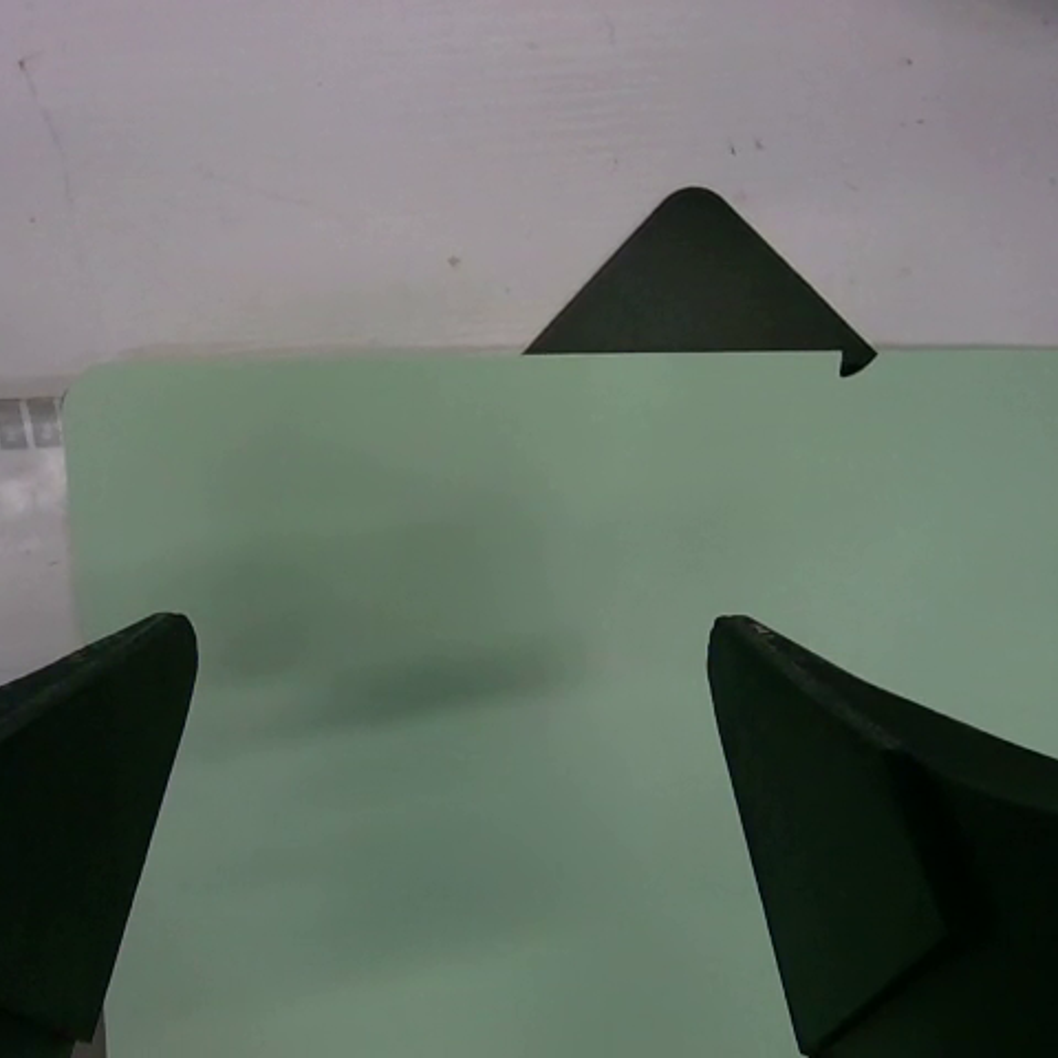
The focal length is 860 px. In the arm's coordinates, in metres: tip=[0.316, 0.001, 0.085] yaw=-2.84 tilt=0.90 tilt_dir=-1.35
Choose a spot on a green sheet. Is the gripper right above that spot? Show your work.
Green sheet: pixel (448, 832)
Going straight down, the gripper lands at: (431, 606)
Offset right in the picture ≈ 0.004 m
Offset up in the picture ≈ -0.060 m
Picture right, in the arm's axes = (cos(yaw), sin(yaw)) = (cos(-2.84), sin(-2.84)) = (-0.955, -0.297)
Picture up, in the arm's axes = (-sin(yaw), cos(yaw)) = (0.297, -0.955)
Move = offset right × picture right + offset up × picture up = 0.004 × (-0.955, -0.297) + (-0.060) × (0.297, -0.955) = (-0.022, 0.056) m
Goal = tip + move = (0.316, 0.001) + (-0.022, 0.056) = (0.294, 0.057) m
Distance to move = √((-0.022)² + 0.056²) = 0.060 m
Lined up (within 0.02 m)? 0.060 ≥ 0.02, so no
